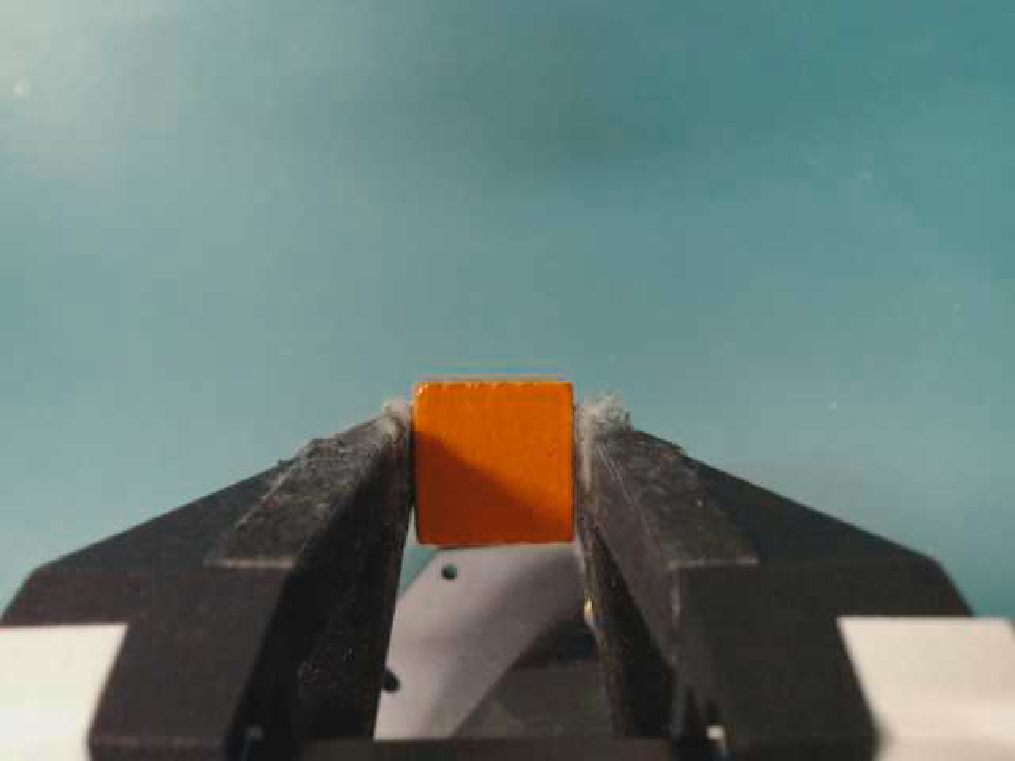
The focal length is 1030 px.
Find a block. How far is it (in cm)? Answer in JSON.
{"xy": [494, 460], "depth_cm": 15.4}
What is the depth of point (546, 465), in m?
0.15
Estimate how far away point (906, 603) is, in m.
0.08
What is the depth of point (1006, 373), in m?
0.31
